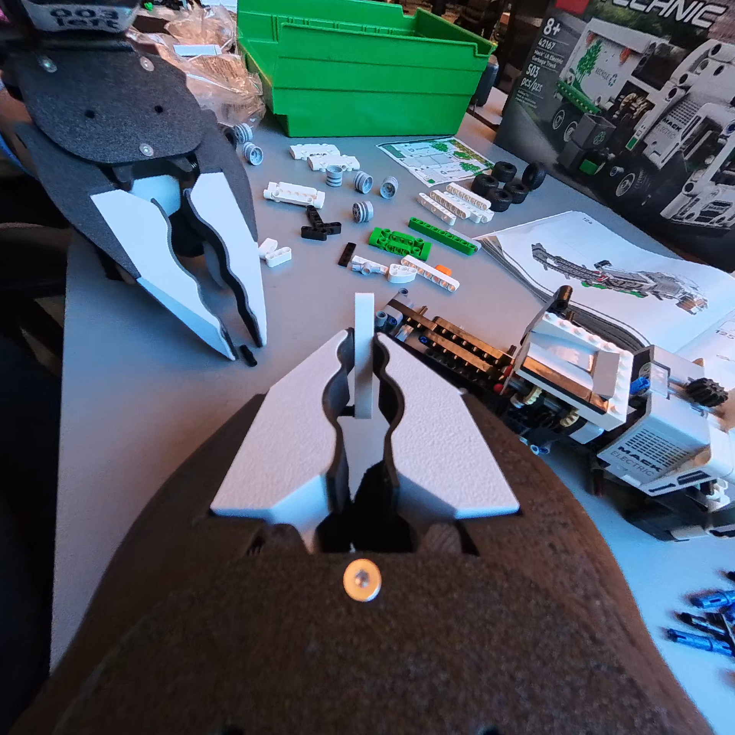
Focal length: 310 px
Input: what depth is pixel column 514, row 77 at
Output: 139.8 cm
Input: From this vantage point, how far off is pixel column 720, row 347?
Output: 25.3 cm
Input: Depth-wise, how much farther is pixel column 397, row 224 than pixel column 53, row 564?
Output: 18.3 cm
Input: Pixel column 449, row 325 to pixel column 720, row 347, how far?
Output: 23.8 cm
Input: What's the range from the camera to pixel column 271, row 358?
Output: 20.3 cm
